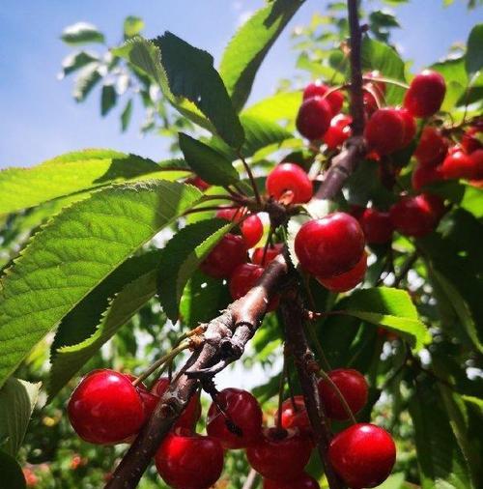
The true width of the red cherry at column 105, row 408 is 2.2 cm.
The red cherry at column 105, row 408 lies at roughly 24.7 cm from the camera.
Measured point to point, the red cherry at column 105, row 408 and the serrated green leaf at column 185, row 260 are 6.9 cm apart.
